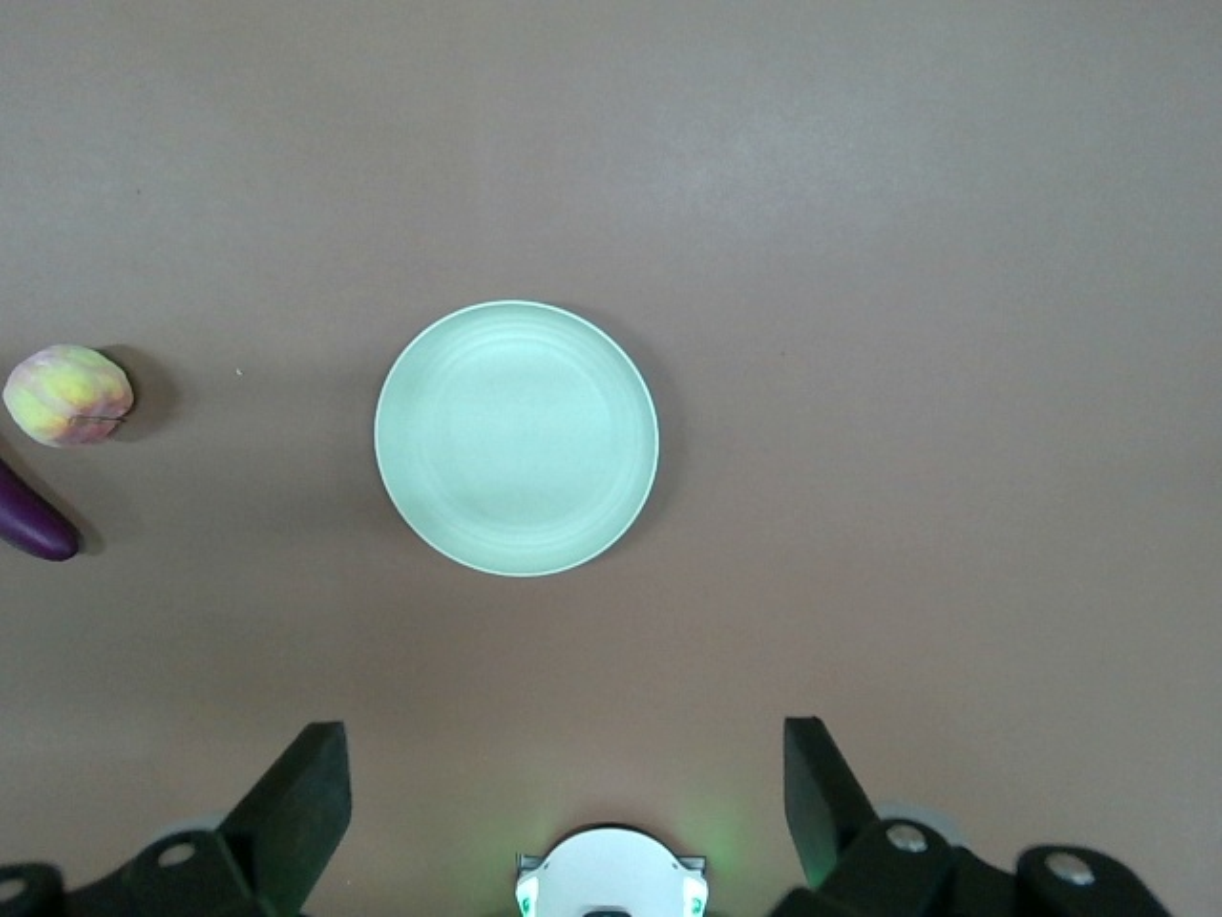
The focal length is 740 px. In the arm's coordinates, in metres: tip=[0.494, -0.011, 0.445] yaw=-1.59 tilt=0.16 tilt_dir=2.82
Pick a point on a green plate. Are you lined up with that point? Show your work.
Green plate: at (516, 425)
Going straight down, the gripper lands at: (622, 392)
Gap right in the picture ≈ -0.086 m
Gap up in the picture ≈ -0.028 m
Picture right, in the arm's axes = (cos(yaw), sin(yaw)) = (cos(-1.59), sin(-1.59)) = (-0.019, -1.000)
Picture up, in the arm's axes = (-sin(yaw), cos(yaw)) = (1.000, -0.019)
Move = gap right × picture right + gap up × picture up = -0.086 × (-0.019, -1.000) + (-0.028) × (1.000, -0.019) = (-0.026, 0.087) m
Goal = tip + move = (0.494, -0.011) + (-0.026, 0.087) = (0.468, 0.076) m
Distance to move = √((-0.026)² + 0.087²) = 0.091 m
Lined up (within 0.02 m)? 0.091 ≥ 0.02, so no
